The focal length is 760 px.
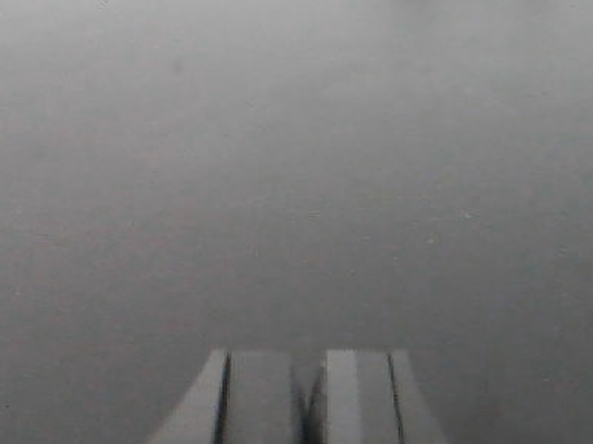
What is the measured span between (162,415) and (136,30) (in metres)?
0.42

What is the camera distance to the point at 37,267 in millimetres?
374

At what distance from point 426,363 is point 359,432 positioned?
0.21 metres

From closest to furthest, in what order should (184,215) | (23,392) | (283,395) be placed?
1. (283,395)
2. (23,392)
3. (184,215)

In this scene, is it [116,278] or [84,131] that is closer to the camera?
[116,278]

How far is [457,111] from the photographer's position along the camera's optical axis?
0.46m

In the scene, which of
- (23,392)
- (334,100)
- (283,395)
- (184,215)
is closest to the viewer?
(283,395)

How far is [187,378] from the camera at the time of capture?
30.1cm

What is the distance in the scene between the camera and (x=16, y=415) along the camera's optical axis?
29.5 centimetres

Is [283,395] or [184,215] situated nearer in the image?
[283,395]

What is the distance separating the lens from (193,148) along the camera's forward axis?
0.45 meters

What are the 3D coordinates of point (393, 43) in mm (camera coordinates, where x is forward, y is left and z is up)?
(557, -71, 131)

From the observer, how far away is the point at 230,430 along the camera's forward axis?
9.6cm

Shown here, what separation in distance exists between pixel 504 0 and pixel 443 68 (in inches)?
5.51

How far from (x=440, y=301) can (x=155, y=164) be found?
19.8 centimetres

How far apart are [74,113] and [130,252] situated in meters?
0.17

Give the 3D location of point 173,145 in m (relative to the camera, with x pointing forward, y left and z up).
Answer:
(0.458, 0.074, 0.046)

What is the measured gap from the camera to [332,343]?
12.53 inches

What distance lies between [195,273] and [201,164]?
98 millimetres

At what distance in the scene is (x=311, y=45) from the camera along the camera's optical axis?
56.5cm

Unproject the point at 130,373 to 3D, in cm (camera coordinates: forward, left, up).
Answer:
(30.8, 6.6, -6.1)

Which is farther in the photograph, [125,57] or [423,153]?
[125,57]

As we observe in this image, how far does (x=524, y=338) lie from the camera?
299 mm
